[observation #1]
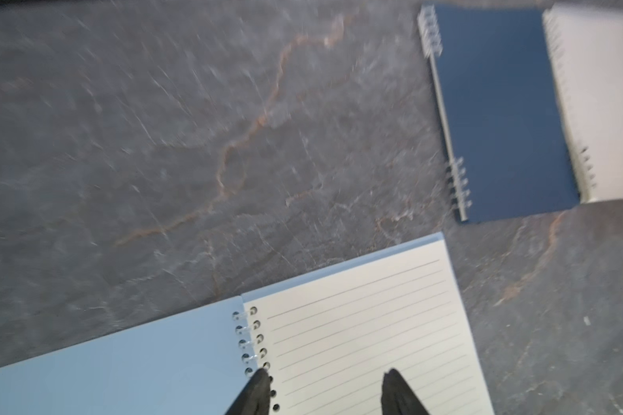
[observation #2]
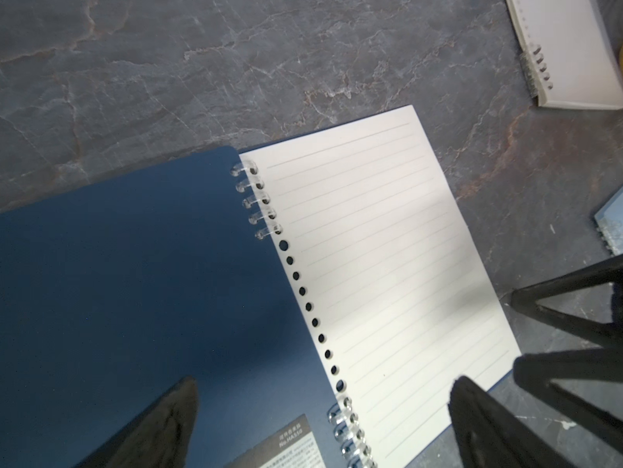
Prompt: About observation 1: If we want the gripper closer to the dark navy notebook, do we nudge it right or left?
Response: right

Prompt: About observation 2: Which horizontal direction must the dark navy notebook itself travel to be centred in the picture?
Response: right

